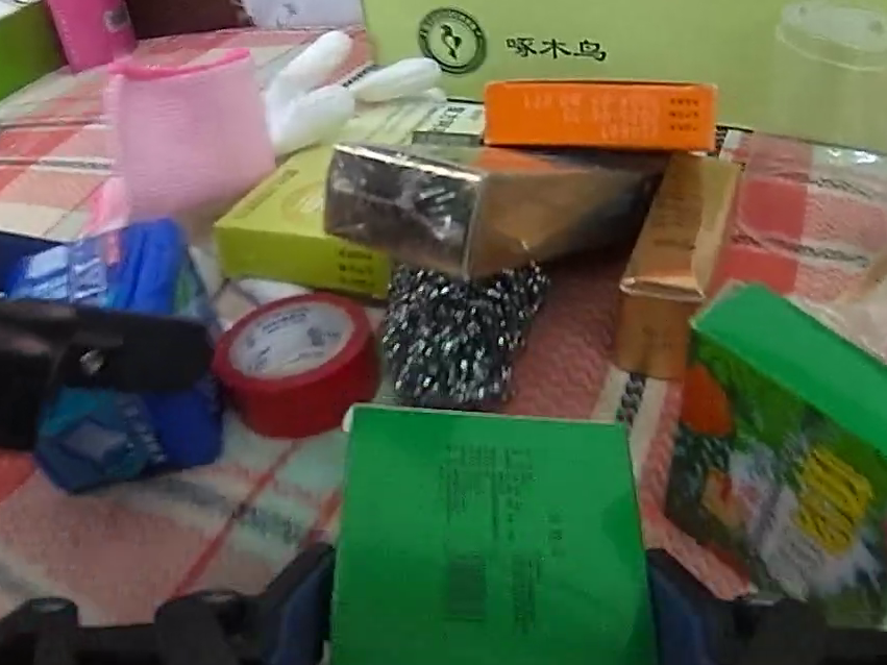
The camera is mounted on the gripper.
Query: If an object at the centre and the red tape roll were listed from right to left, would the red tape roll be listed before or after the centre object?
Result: after
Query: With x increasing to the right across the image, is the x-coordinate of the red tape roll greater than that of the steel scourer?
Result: no
